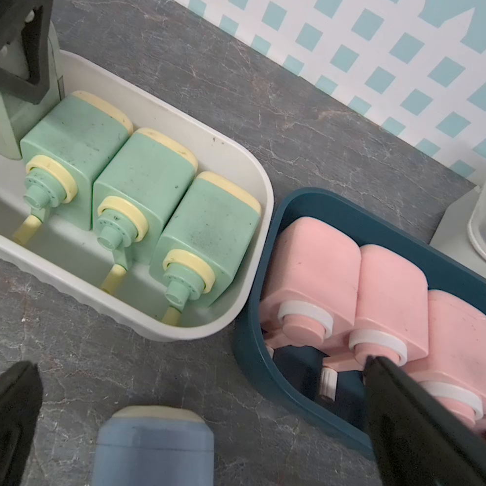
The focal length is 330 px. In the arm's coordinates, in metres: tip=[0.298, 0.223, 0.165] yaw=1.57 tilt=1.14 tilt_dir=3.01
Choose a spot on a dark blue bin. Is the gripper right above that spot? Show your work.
Dark blue bin: at (292, 389)
Where the gripper would land: (158, 416)
Gap right in the image ~ 0.080 m
Gap up in the image ~ 0.017 m
Image right, in the arm's axes = (cos(yaw), sin(yaw)) = (cos(1.57), sin(1.57)) = (0.001, 1.000)
Image up, in the arm's axes = (-sin(yaw), cos(yaw)) = (-1.000, 0.001)
Move = gap right * image right + gap up * image up = 0.080 * (0.001, 1.000) + 0.017 * (-1.000, 0.001) = (-0.017, 0.080) m
Target = tip + move = (0.298, 0.223) + (-0.017, 0.080) = (0.281, 0.303) m
Length of the move = sqrt((-0.017)**2 + 0.080**2) = 0.082 m
Lined up (within 0.02 m)? 0.082 >= 0.02, so no
